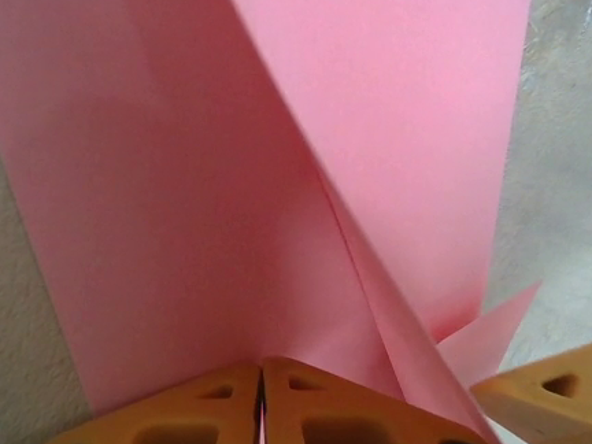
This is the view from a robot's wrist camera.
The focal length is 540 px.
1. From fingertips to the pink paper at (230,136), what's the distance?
The fingertips are 0.047 meters from the pink paper at (230,136).
